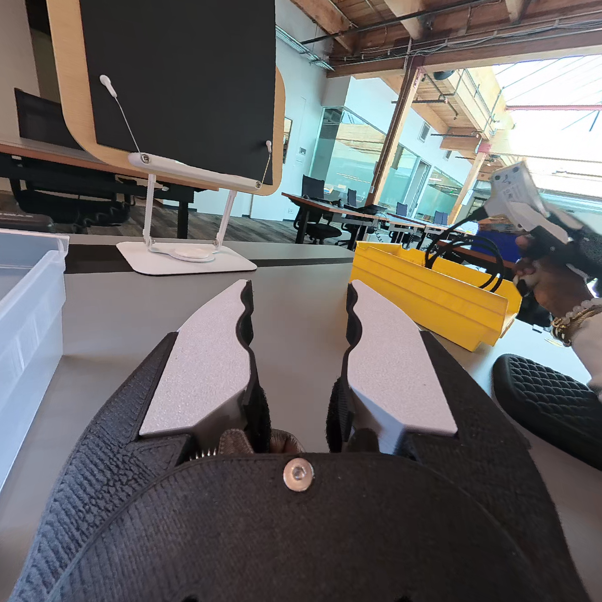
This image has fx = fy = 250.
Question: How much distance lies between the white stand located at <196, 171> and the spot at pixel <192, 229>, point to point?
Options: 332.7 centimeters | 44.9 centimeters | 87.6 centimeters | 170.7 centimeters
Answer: 332.7 centimeters

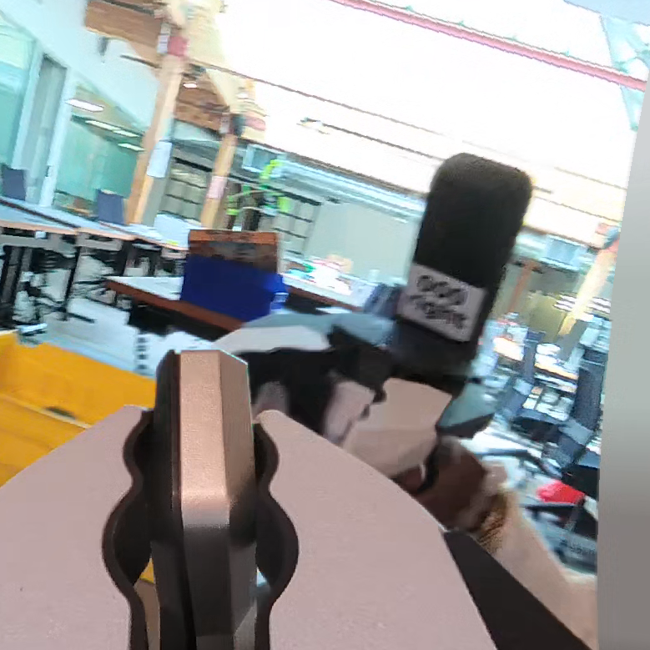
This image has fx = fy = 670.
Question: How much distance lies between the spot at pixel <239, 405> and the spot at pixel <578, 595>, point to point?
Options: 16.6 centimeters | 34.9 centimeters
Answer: 34.9 centimeters

